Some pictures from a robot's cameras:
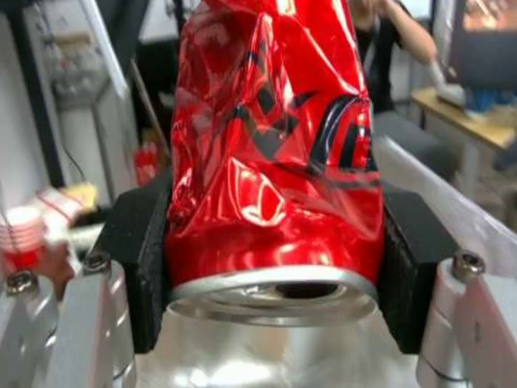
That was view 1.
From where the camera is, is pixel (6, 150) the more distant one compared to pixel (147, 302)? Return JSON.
{"result": true}
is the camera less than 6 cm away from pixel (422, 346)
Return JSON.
{"result": false}
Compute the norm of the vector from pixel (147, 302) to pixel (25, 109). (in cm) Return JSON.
{"result_cm": 128.1}
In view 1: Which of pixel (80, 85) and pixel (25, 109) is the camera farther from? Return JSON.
{"result": "pixel (80, 85)"}
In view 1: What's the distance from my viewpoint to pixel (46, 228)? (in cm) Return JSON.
{"result_cm": 95.1}
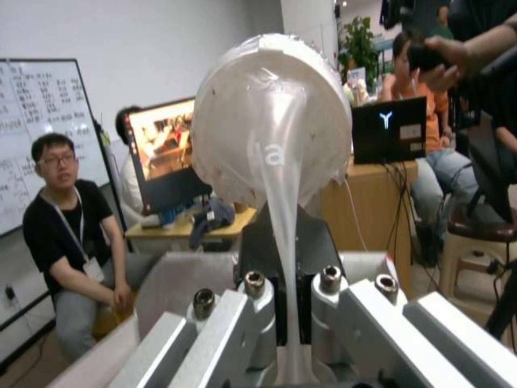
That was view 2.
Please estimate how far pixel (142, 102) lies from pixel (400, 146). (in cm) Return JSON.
{"result_cm": 254.0}
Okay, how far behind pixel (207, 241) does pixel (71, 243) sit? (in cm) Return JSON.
{"result_cm": 19.9}
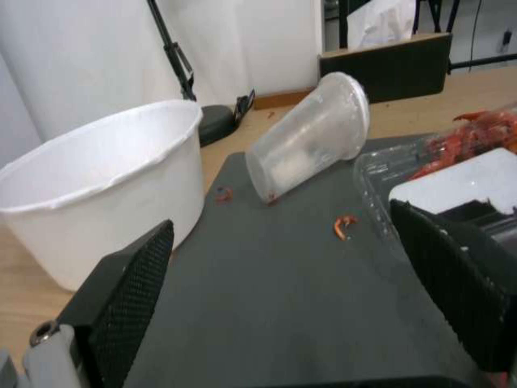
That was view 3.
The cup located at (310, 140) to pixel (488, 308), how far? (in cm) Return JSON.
{"result_cm": 25.4}
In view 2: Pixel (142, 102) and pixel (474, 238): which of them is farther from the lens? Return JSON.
{"result": "pixel (142, 102)"}
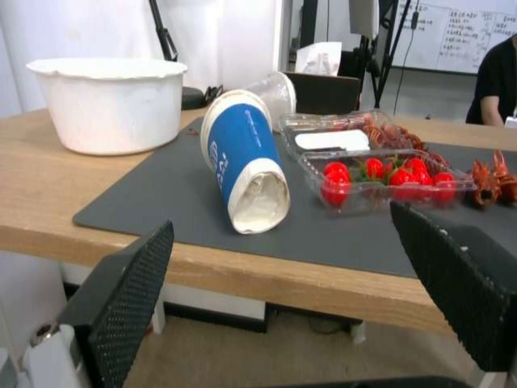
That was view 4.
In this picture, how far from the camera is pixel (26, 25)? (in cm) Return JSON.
{"result_cm": 84.7}
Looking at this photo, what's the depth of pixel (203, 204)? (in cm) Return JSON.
{"result_cm": 29.9}
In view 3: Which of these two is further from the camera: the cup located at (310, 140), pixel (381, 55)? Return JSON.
{"result": "pixel (381, 55)"}
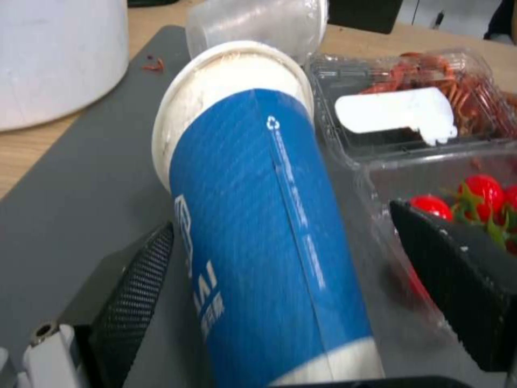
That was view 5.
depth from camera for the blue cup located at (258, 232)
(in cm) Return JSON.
{"result_cm": 8.8}
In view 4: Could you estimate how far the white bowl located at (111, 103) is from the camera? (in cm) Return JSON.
{"result_cm": 36.1}
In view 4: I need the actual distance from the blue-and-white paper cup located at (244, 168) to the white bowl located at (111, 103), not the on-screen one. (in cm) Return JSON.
{"result_cm": 24.2}
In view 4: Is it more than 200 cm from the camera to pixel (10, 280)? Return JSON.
{"result": false}
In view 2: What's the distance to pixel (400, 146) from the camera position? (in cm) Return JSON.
{"result_cm": 122.8}
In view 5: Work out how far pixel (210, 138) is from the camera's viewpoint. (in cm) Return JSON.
{"result_cm": 10.5}
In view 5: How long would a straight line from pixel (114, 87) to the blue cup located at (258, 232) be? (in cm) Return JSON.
{"result_cm": 25.4}
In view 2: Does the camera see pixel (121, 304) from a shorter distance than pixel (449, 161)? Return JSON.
{"result": true}
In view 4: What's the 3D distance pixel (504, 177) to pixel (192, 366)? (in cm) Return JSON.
{"result_cm": 105.0}
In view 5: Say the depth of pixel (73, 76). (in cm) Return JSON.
{"result_cm": 21.3}
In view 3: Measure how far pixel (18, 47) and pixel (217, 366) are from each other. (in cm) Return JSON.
{"result_cm": 96.3}
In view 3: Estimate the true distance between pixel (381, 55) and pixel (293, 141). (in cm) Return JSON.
{"result_cm": 28.1}
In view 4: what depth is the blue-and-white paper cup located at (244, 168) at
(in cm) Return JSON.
{"result_cm": 23.8}
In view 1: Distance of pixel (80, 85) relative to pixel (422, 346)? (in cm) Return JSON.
{"result_cm": 175.0}
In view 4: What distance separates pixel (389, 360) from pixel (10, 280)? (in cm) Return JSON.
{"result_cm": 153.5}
